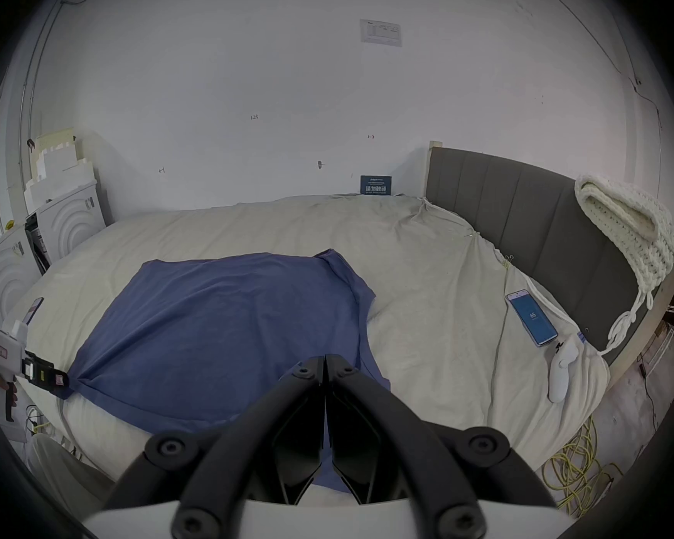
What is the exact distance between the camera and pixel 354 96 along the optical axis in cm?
88.7

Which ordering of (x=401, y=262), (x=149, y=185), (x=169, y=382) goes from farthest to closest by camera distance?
(x=149, y=185)
(x=401, y=262)
(x=169, y=382)

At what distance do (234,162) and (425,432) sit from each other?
129.1cm

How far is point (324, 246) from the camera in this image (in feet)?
2.017

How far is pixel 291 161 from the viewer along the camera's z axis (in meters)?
1.052

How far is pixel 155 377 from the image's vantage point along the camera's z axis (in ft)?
0.815

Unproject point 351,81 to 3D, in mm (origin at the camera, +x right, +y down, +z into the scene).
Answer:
(82, -953, 842)

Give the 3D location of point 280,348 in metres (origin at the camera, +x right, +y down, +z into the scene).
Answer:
(-0.089, 0.126, 0.326)

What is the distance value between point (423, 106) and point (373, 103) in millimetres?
287

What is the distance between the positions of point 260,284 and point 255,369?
7.74 inches

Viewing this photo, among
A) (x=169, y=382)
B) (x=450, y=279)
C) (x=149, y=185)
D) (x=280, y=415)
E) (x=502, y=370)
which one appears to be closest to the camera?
(x=280, y=415)

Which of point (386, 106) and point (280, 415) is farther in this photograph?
point (386, 106)

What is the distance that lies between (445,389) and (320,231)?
22.60 inches

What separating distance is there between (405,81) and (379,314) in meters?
1.203

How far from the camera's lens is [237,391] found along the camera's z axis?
0.868ft

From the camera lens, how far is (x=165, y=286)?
1.425 feet

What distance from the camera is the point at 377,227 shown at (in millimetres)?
725

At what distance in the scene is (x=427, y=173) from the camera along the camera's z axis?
3.468 ft

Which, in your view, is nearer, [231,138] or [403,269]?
[403,269]

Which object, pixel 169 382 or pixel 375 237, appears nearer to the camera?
pixel 169 382

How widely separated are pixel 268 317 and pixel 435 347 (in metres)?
0.296

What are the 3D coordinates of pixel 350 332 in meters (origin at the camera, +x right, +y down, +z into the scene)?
(0.023, 0.107, 0.362)

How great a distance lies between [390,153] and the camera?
3.500 ft
